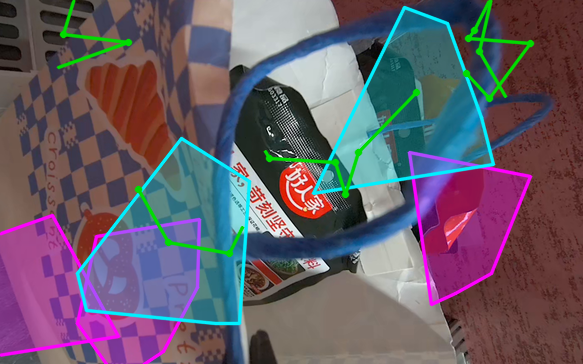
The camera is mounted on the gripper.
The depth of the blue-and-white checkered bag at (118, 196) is 12 centimeters.
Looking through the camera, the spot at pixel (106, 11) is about 10 centimeters away.
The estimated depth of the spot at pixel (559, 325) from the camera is 66 centimeters.
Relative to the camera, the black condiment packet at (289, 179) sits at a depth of 18 centimeters.
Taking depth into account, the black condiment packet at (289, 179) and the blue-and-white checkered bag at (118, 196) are 10 centimeters apart.
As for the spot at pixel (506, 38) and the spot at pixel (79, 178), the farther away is the spot at pixel (506, 38).
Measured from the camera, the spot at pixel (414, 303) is 26 centimeters away.
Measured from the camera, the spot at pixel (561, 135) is 63 centimeters away.
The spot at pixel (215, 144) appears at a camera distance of 7 centimeters.
